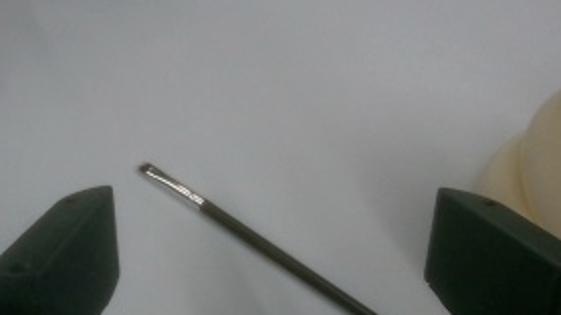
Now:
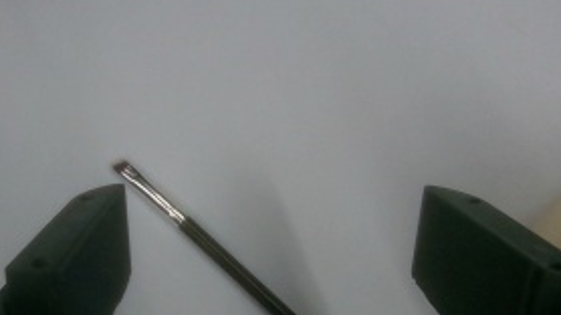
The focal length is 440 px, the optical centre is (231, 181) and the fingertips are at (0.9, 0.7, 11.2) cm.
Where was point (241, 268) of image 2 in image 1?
[264, 242]
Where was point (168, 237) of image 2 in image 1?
[189, 218]
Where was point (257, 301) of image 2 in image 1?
[285, 269]
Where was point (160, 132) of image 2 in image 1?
[174, 138]
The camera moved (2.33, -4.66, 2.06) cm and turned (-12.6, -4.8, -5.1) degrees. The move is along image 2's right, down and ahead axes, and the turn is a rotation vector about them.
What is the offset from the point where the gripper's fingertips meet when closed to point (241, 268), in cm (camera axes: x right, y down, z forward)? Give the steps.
In image 1: (264, 242)
Lens distortion: small
With the camera's turn undone = (264, 242) rotated by (12.6, 4.8, 5.1) degrees = (300, 149)
Shift in y = 149 − 268 = -119 px
Pixels from centre = 149 − 181 = -32 px
Depth = (focal length × move down − pixels from centre × move ahead) ÷ shift = (440 × (-4.66) − (-32) × 2.06) ÷ (-119) = (-2050.4 − (-65.92)) ÷ (-119) = -1984.48 ÷ (-119) = 16.7 cm
Right of the camera = (x − centre x) × depth ÷ focal length = (241 − 231) × 16.7 ÷ 440 = 0.4 cm
Down from the camera = (y − centre y) × depth ÷ focal length = (268 − 181) × 16.7 ÷ 440 = 3.3 cm
Offset = (right, down, depth) − fingertips = (0.4, 3.3, 16.7) − (0.9, 0.7, 11.2) = (-0.5, 2.6, 5.5) cm
Would the fingertips close on that exact spot? no
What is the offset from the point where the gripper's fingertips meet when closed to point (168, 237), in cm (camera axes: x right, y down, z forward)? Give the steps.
In image 1: (189, 218)
Lens distortion: small
With the camera's turn undone = (189, 218) rotated by (12.6, 4.8, 5.1) degrees = (227, 119)
Shift in y = 119 − 237 = -118 px
Pixels from centre = 119 − 181 = -62 px
Depth = (focal length × move down − pixels from centre × move ahead) ÷ shift = (440 × (-4.66) − (-62) × 2.06) ÷ (-118) = (-2050.4 − (-127.72)) ÷ (-118) = -1922.68 ÷ (-118) = 16.3 cm
Right of the camera = (x − centre x) × depth ÷ focal length = (168 − 231) × 16.3 ÷ 440 = -2.3 cm
Down from the camera = (y − centre y) × depth ÷ focal length = (237 − 181) × 16.3 ÷ 440 = 2.1 cm
Offset = (right, down, depth) − fingertips = (-2.3, 2.1, 16.3) − (0.9, 0.7, 11.2) = (-3.2, 1.4, 5.1) cm
Would the fingertips close on that exact spot? no
